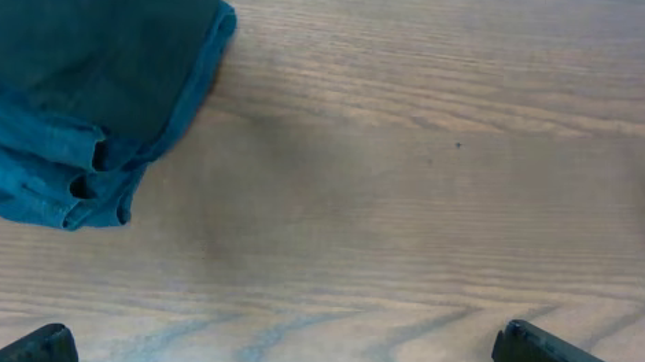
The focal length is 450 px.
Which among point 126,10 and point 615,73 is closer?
point 126,10

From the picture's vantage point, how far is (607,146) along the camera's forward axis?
20.14 inches

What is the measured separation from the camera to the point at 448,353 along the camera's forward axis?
1.308ft

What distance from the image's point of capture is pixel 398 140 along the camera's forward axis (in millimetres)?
460

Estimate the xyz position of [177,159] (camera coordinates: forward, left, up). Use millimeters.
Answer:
(404, 134, 20)

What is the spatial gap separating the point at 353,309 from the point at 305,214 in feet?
0.310

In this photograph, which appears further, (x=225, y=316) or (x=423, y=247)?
(x=423, y=247)

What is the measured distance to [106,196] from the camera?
353 millimetres

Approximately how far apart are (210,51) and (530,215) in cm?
34.9

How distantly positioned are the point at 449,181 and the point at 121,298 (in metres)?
0.324

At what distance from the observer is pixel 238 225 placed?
0.396 meters

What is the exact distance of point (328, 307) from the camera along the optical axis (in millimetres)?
389

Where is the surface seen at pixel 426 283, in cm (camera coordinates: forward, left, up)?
(41.6, -9.4, -9.4)

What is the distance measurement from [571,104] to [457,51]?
0.141 m

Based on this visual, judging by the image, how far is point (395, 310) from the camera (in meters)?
0.401

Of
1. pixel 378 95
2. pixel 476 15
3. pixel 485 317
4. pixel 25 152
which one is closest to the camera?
pixel 25 152

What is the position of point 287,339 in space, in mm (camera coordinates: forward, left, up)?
(373, 30, -134)

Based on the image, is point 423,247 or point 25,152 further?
point 423,247

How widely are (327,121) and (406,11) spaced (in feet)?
0.574

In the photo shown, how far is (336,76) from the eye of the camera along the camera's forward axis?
0.470 meters

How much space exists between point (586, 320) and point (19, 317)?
502 mm

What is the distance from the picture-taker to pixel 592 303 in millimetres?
444

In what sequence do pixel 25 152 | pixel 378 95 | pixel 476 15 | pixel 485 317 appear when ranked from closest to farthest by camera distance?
pixel 25 152
pixel 485 317
pixel 378 95
pixel 476 15
